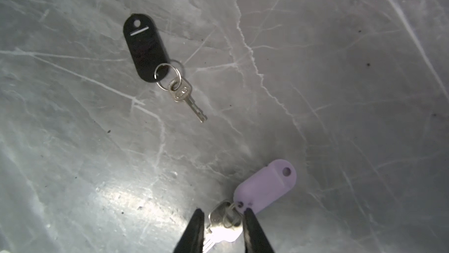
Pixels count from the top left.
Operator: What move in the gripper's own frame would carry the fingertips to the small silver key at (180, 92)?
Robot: About 2.8 cm left, 5.2 cm up and 5.3 cm forward.
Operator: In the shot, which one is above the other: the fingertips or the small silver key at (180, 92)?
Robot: The small silver key at (180, 92) appears above the fingertips in the shot.
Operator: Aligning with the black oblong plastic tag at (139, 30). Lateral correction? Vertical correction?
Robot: 5.8 cm left and 8.9 cm up in the gripper's own frame.
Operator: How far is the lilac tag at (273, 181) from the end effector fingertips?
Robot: The lilac tag at (273, 181) is 4.5 cm away.
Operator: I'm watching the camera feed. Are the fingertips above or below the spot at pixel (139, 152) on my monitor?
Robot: The fingertips appear below the spot at pixel (139, 152) in the picture.
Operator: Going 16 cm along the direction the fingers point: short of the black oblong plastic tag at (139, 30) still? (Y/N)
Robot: N
